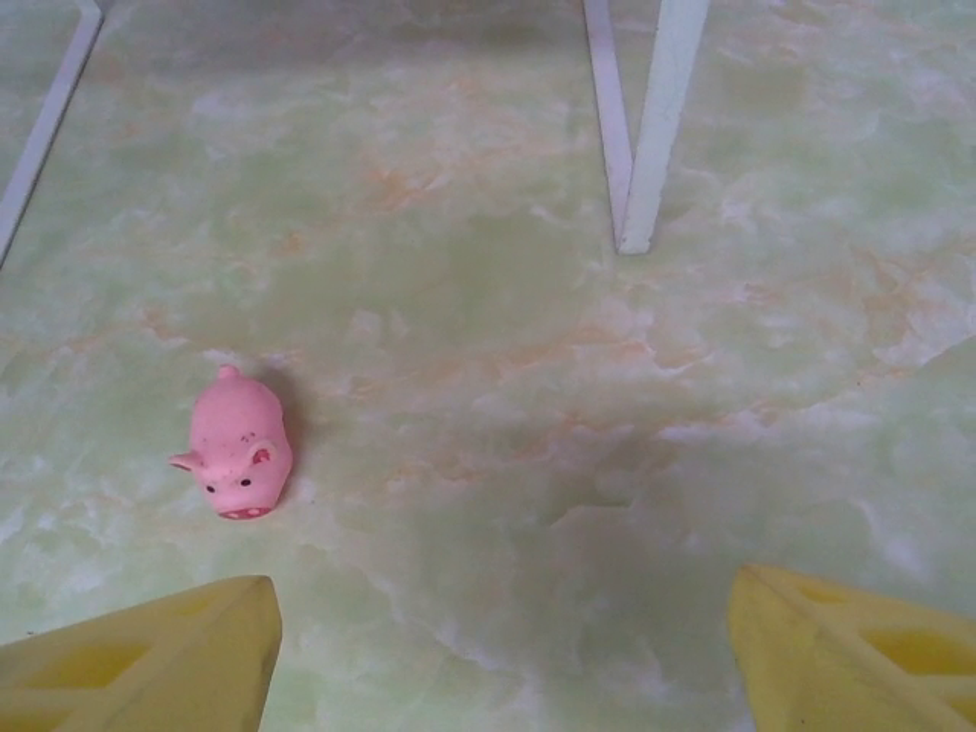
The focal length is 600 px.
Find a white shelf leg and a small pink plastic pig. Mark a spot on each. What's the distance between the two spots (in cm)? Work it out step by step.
White shelf leg: pixel (22, 183), depth ~ 28.2 cm
Small pink plastic pig: pixel (238, 458), depth ~ 18.7 cm
Offset across the image ~ 18.7 cm
Depth offset = 28.2 - 18.7 = 9.5 cm
Distance = sqrt(offset across the image**2 + depth offset**2) = sqrt(18.7**2 + 9.5**2) = 21.0 cm
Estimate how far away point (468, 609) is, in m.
0.186
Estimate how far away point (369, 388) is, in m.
0.223
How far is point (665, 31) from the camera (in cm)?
15.0
